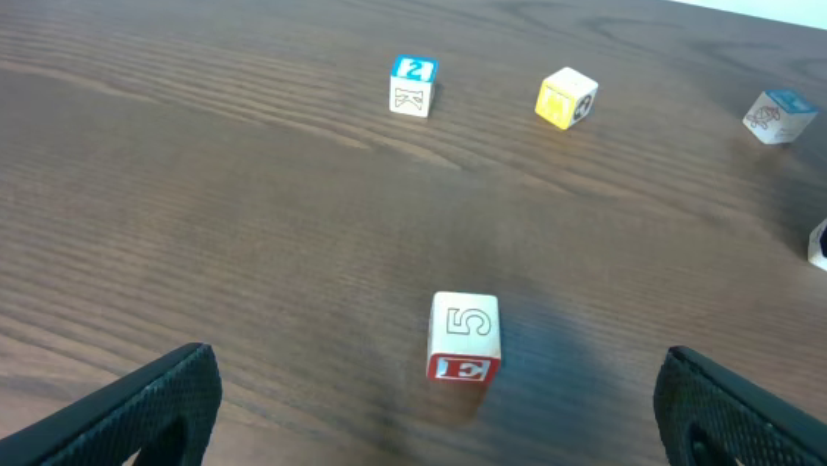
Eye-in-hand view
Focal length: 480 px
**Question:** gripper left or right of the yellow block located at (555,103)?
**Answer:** Left.

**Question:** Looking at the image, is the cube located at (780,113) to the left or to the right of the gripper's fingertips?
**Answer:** Right.

